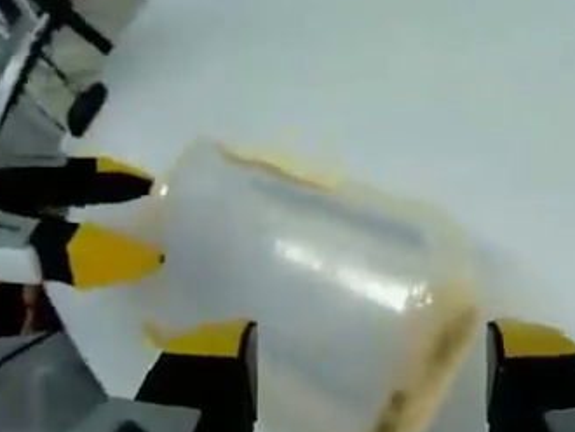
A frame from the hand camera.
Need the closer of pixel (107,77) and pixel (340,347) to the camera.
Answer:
pixel (340,347)
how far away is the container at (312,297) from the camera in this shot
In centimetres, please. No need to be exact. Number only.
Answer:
22
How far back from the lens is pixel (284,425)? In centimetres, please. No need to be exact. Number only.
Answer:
21
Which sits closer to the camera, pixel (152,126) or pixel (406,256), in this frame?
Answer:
pixel (406,256)
